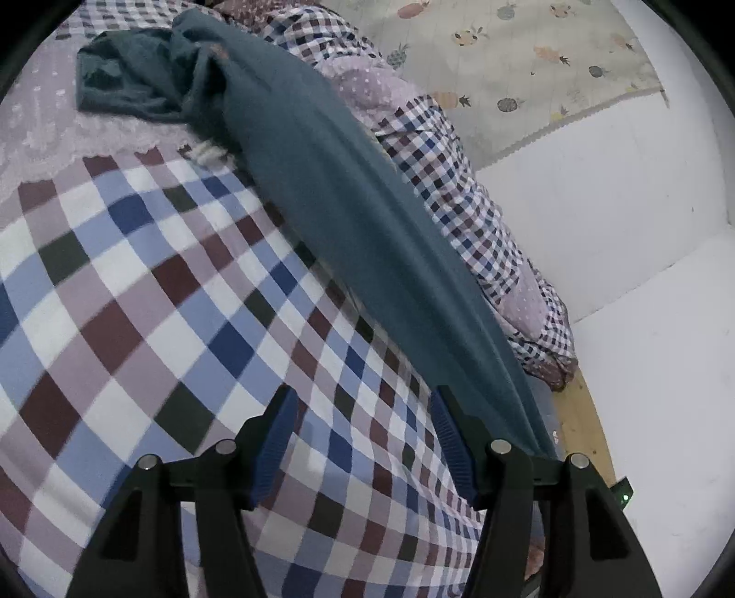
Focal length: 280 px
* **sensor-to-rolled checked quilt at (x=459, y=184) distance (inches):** 27
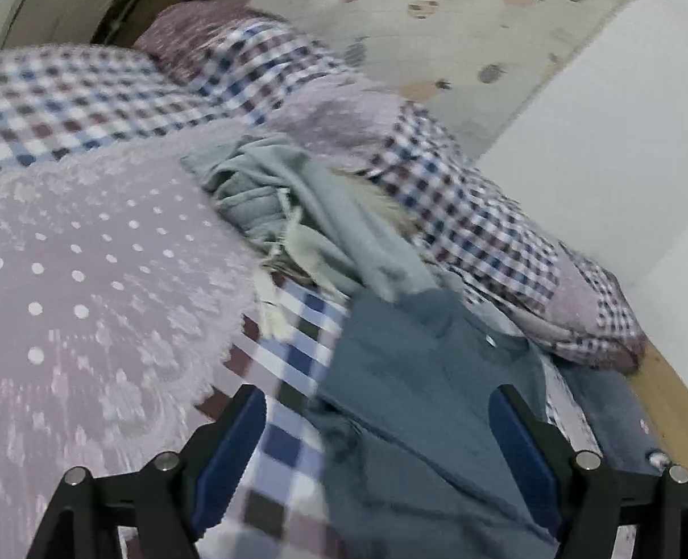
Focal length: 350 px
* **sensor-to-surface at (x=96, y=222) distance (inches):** 9
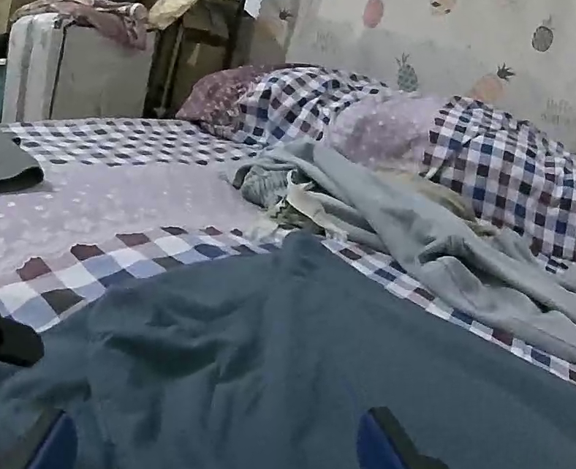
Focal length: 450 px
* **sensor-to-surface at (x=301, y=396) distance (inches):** 9
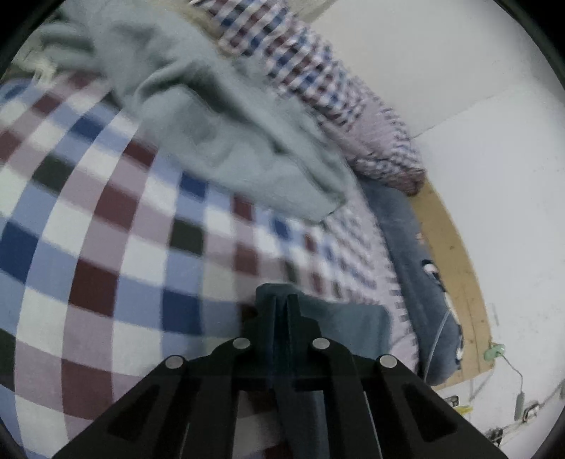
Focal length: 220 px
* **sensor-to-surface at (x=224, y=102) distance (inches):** 7
